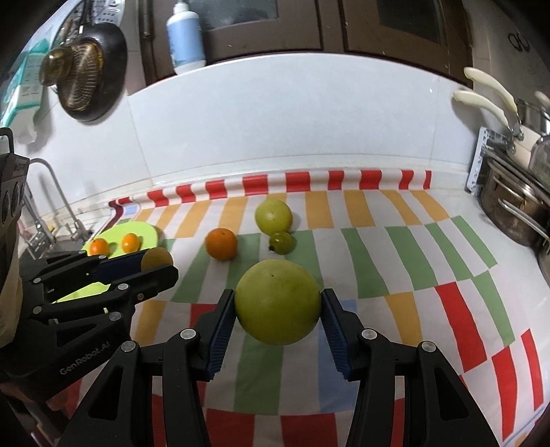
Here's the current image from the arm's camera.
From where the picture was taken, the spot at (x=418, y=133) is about 0.31 m away.
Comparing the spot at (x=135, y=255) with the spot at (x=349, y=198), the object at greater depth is the spot at (x=349, y=198).
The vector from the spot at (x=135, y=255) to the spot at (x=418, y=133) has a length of 0.47 m.
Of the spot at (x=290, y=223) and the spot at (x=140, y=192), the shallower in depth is the spot at (x=290, y=223).
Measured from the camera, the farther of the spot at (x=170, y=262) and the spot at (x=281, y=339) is the spot at (x=170, y=262).
